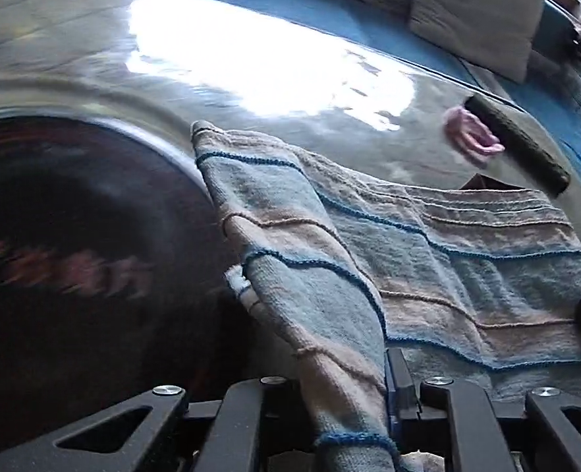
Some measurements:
Could you tell me how far apart the point at column 170, row 193 and the point at column 232, row 57 really are? (in centimeters) -> 17.9 cm
Camera-to-point at column 232, row 57 range? (in centimeters) -> 40.9 cm
Please tell me the depth of the point at column 491, row 4 as seen from the camera. (in centimeters) -> 167.6 cm
Give me the range from the camera to the point at column 170, row 193. (in centimeters) -> 28.9 cm
What's the depth of the point at column 141, row 8 in this frame? (in centimeters) -> 40.4 cm
